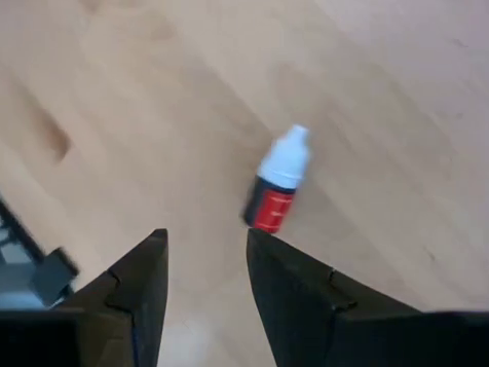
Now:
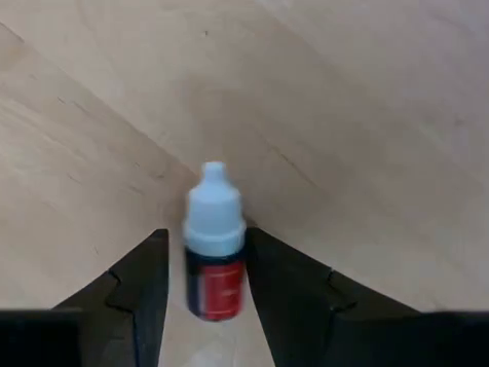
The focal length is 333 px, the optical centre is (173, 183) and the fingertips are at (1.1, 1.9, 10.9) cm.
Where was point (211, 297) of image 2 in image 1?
[263, 213]
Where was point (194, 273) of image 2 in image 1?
[258, 194]
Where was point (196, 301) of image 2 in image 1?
[252, 212]
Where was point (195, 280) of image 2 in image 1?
[257, 198]
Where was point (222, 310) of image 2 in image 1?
[267, 225]
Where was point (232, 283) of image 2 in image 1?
[282, 208]
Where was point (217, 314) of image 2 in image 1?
[262, 226]
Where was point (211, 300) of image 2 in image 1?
[262, 215]
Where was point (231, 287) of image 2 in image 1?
[280, 211]
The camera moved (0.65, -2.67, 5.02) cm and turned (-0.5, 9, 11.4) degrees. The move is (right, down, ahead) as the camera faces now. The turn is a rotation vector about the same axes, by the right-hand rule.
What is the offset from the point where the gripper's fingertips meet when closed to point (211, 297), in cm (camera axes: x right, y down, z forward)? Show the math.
Match in image 1: (263, 213)
Lens distortion: small
Without the rotation = (263, 213) rotated by (0.5, -9, -11.4) degrees = (213, 197)
Disparity in y = 197 - 297 = -100 px
Pixels from centre = 197 - 183 = 14 px
Depth = (focal length * move down - pixels from centre * move ahead) / disparity = (333 * (-2.67) - 14 * 5.02) / (-100) = (-889.11 - 70.28) / (-100) = -959.39 / (-100) = 9.6 cm
Right of the camera = (x - centre x) * depth / focal length = (211 - 173) * 9.6 / 333 = 1.1 cm
Down from the camera = (y - centre y) * depth / focal length = (297 - 183) * 9.6 / 333 = 3.3 cm
Offset = (right, down, depth) - fingertips = (1.1, 3.3, 9.6) - (1.1, 1.9, 10.9) = (0.0, 1.4, -1.3) cm
Would closing now pinch that exact spot? yes
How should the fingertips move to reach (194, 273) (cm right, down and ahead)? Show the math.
Match in image 1: (258, 194)
Lens distortion: small
Without the rotation = (258, 194) rotated by (0.5, -9, -11.4) degrees = (205, 179)
Disparity in y = 179 - 273 = -94 px
Pixels from centre = 179 - 183 = -4 px
Depth = (focal length * move down - pixels from centre * move ahead) / disparity = (333 * (-2.67) - (-4) * 5.02) / (-94) = (-889.11 - (-20.08)) / (-94) = -869.03 / (-94) = 9.2 cm
Right of the camera = (x - centre x) * depth / focal length = (194 - 173) * 9.2 / 333 = 0.6 cm
Down from the camera = (y - centre y) * depth / focal length = (273 - 183) * 9.2 / 333 = 2.5 cm
Offset = (right, down, depth) - fingertips = (0.6, 2.5, 9.2) - (1.1, 1.9, 10.9) = (-0.5, 0.6, -1.7) cm
Would closing now pinch that exact spot? yes
